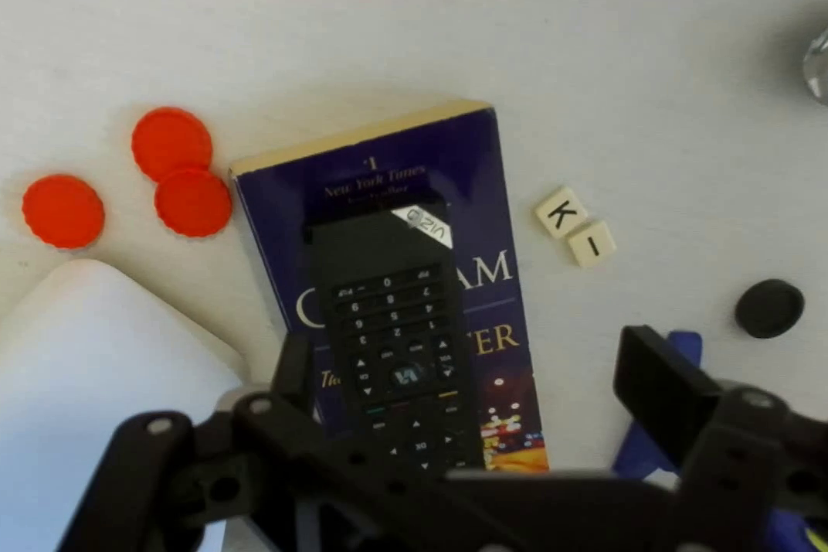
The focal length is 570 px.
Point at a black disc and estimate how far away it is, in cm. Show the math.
Location: (770, 308)
Opposite edges: (746, 331), (792, 285)
Size in pixels = sqrt((792 - 746)^2 + (331 - 285)^2) = 65 px
Actual size ≈ 3.2 cm
Distance = focal length * actual size / size in pixels = 570 * 3.2 / 65 = 28.1 cm
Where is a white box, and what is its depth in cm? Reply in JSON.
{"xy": [119, 390], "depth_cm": 19.1}
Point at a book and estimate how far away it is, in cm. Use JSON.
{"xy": [498, 317], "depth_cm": 25.6}
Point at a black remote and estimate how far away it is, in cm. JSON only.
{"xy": [396, 328], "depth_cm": 22.4}
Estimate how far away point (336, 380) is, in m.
0.264
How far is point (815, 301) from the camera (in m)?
0.297
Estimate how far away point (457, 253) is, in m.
0.241
